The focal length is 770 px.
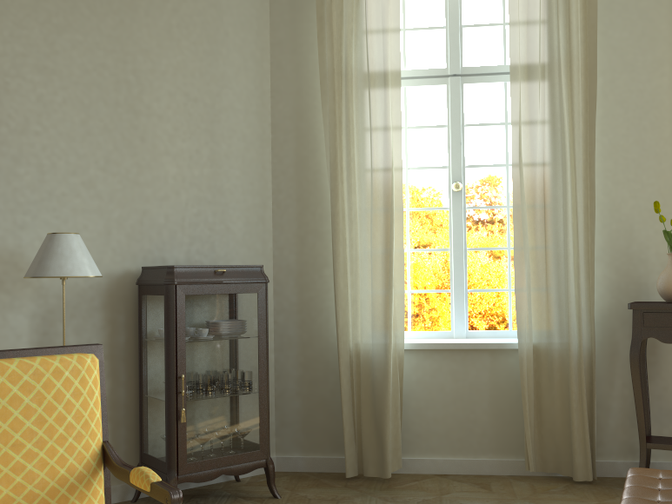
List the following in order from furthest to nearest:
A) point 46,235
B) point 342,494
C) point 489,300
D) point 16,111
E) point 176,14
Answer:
point 489,300 → point 176,14 → point 342,494 → point 16,111 → point 46,235

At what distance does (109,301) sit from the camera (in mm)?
4581

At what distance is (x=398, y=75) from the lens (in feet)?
16.3

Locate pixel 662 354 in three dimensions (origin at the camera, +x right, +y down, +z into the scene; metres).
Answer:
(2.08, 0.65, 4.84)

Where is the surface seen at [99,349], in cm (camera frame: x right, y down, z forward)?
(-81, 34, 267)

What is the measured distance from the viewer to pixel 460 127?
5.36m

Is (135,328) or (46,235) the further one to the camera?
(135,328)

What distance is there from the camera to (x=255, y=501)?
4504 millimetres

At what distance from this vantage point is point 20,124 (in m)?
4.33

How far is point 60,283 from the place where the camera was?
442 centimetres

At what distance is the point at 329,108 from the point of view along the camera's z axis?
5.00 meters

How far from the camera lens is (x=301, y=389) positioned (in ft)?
17.1

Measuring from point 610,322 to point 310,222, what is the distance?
81.3 inches

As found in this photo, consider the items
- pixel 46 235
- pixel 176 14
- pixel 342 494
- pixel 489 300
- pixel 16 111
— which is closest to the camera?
pixel 46 235

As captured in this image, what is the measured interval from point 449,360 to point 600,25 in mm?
2385

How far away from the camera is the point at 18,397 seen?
2453 millimetres

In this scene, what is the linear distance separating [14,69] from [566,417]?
3840 millimetres

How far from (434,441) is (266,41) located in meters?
2.92

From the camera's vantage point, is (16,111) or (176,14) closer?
(16,111)

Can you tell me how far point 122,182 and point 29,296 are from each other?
2.80 feet

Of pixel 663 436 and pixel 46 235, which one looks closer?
pixel 46 235

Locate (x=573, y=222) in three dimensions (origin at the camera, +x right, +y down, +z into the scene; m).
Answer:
(1.49, -0.18, 4.80)

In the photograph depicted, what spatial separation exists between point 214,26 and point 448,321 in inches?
99.6
